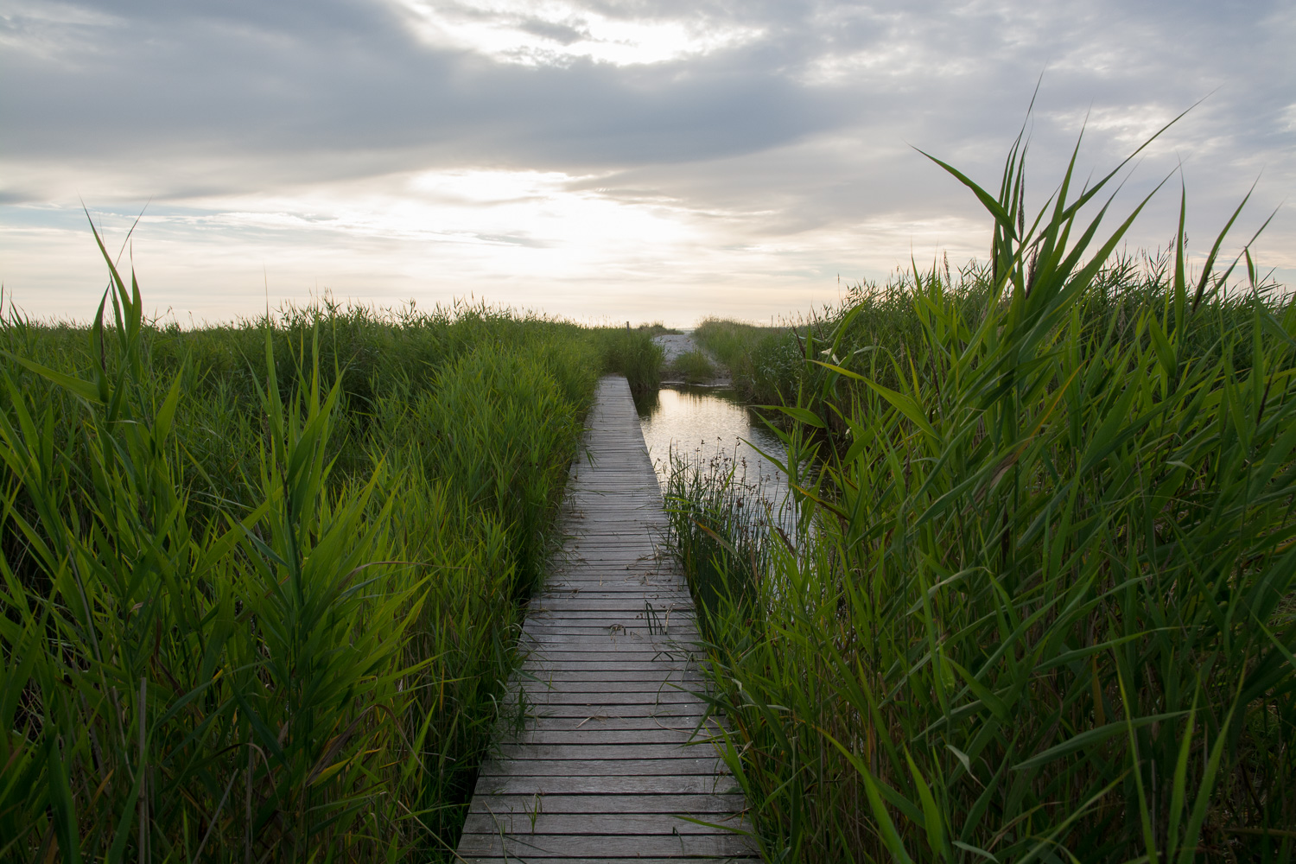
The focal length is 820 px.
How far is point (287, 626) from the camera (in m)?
2.221
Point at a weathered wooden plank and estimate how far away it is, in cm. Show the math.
Position in the image: (594, 822)
Endpoints: (464, 824), (749, 824)
Size in pixels = 749 - 464 = 285 px
Actual size ≈ 98.0 cm
Distance from the camera = focal length * actual size / size in pixels = 820 * 98.0 / 285 = 282.0 cm
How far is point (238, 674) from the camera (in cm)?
225.6
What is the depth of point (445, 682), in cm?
296.9
